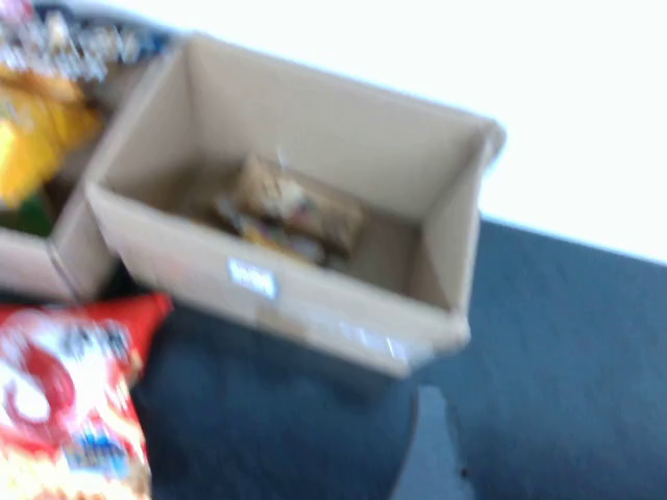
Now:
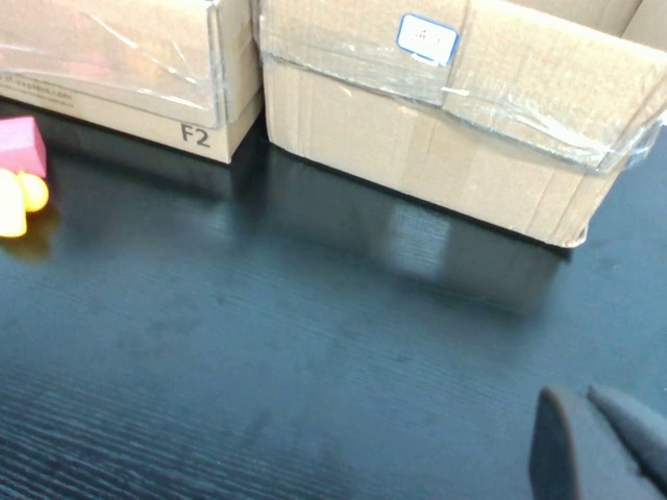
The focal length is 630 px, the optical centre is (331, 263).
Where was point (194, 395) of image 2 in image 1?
out of view
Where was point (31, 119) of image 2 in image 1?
out of view
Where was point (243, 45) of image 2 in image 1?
[90, 237]
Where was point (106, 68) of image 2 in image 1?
out of view
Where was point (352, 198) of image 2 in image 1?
[212, 337]
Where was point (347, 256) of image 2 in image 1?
[208, 404]
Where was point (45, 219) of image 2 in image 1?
out of view
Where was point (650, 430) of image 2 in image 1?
on the gripper
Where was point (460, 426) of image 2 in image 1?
out of view
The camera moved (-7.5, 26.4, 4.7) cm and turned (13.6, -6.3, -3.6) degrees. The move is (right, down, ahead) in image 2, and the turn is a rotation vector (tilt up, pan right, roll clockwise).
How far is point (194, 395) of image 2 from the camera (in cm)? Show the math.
Match in image 1: out of view, so can't triangulate
Depth by eye ≈ 41.8 cm
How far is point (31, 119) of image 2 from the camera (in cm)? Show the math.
Match in image 1: out of view, so can't triangulate
Depth by eye ≈ 52.7 cm
